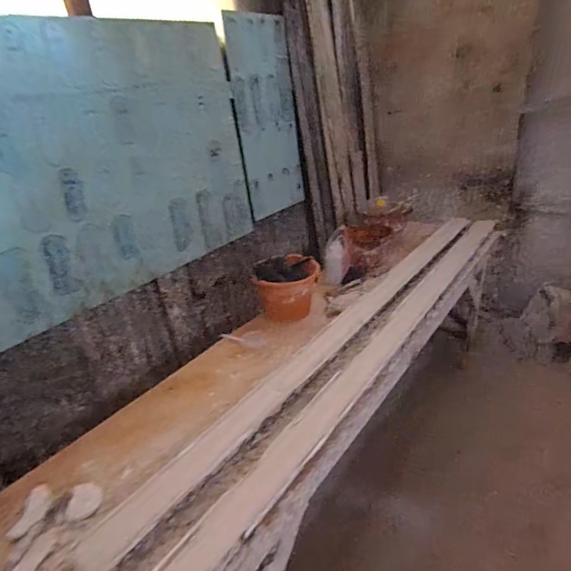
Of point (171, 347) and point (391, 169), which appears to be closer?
point (171, 347)

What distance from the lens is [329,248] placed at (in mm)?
1804

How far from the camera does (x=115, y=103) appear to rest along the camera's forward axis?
4.673ft

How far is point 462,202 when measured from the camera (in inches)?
98.33

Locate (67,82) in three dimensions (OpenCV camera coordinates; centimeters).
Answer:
(-70.2, -65.4, 128.6)

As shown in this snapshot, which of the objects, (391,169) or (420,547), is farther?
(391,169)

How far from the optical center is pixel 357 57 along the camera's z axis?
2.325 metres

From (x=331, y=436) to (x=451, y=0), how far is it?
2285 mm

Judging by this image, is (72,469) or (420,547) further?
(420,547)

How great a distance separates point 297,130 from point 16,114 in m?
1.405

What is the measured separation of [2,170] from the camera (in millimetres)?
1194

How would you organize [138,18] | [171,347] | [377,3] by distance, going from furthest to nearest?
[377,3]
[171,347]
[138,18]

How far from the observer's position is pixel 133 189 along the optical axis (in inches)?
60.61

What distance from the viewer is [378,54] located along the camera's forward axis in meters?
2.399

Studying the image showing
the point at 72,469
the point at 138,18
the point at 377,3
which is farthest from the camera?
the point at 377,3

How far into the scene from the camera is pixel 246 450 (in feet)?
3.347

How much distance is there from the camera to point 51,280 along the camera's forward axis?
54.67 inches

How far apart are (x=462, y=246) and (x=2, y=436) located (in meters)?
2.132

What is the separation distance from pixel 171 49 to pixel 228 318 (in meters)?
1.251

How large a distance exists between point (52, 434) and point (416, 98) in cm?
257.5

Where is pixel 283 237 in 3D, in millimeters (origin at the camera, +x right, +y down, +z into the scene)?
(-12, -285, 2373)

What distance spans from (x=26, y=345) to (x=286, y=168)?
149.4cm

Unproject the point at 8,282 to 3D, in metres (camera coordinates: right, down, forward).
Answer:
(-0.906, -0.009, 1.305)
